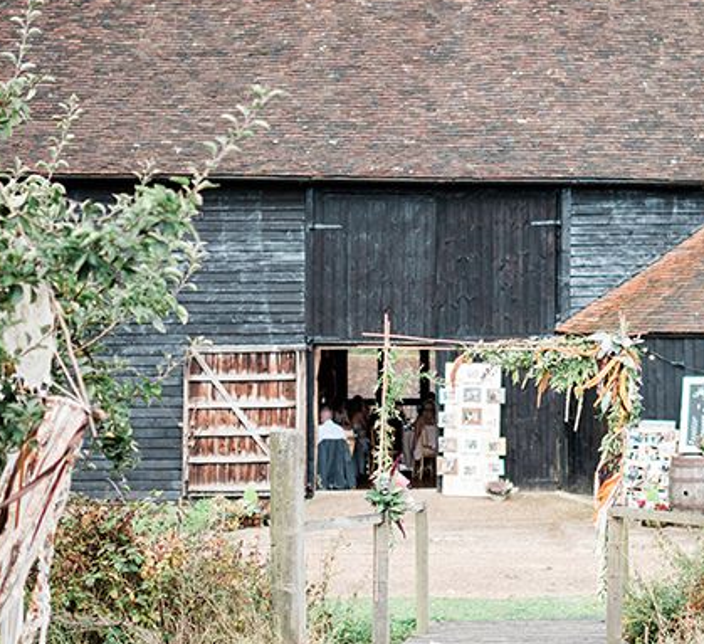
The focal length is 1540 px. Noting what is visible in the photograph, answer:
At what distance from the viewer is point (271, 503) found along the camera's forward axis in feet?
33.6

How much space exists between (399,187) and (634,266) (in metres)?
3.96

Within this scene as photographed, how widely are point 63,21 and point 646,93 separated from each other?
9880mm

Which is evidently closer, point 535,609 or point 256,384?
point 535,609

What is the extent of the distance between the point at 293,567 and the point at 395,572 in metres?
7.11

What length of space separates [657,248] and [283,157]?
6153mm

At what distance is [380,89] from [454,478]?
639cm

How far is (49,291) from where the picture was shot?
6.46 metres

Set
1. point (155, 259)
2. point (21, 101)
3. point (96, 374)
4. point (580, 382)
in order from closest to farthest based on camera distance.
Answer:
point (155, 259) → point (21, 101) → point (96, 374) → point (580, 382)

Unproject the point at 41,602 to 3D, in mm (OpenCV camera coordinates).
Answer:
(-1367, 1234, 6761)

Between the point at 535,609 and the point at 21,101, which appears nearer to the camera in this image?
the point at 21,101

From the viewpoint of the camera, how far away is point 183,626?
9.70 metres

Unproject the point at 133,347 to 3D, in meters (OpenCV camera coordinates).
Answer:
(-3.40, 0.39, 23.88)

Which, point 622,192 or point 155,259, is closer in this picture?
point 155,259

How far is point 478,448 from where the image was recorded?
80.8 feet

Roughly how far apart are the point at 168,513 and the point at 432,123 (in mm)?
14884

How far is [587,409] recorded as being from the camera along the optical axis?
24.4 metres

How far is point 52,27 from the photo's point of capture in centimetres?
2578

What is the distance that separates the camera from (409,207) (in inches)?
949

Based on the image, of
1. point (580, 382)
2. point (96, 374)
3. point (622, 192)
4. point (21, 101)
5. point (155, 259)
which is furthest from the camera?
point (622, 192)

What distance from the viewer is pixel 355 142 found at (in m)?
23.9

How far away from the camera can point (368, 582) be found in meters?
15.2

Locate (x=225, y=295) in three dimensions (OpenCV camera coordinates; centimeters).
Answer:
(-196, -42, 2393)
